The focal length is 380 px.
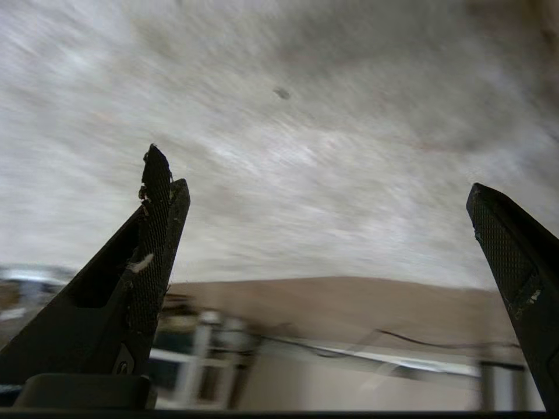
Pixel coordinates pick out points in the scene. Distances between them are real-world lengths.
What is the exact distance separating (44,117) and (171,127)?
0.271ft

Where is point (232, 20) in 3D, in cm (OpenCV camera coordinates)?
(-1.8, -7.0, 14.1)

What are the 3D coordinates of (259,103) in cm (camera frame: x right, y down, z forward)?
(-1.0, -5.1, 18.4)

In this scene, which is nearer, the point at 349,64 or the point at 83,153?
the point at 349,64

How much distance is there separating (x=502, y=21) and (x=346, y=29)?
0.169 feet

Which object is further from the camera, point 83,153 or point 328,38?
point 83,153

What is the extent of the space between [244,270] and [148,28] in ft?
1.404

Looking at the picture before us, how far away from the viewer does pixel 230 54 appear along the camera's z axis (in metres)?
0.157

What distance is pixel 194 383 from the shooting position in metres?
1.195

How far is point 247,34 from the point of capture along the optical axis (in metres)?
0.146

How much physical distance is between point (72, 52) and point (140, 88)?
0.100ft

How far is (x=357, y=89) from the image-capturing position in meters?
0.163

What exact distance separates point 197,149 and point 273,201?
0.255ft

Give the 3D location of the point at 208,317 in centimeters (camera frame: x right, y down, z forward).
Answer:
(-24.6, 36.8, 130.6)

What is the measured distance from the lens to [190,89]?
0.597 feet

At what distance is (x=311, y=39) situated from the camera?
14.3 cm

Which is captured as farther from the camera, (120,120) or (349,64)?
(120,120)

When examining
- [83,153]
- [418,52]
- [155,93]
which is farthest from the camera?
[83,153]

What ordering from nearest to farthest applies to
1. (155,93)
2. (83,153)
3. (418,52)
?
1. (418,52)
2. (155,93)
3. (83,153)

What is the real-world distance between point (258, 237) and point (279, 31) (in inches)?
10.29

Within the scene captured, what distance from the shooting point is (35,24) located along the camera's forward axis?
16.0 centimetres

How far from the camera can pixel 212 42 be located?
152 millimetres

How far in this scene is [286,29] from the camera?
14.2cm
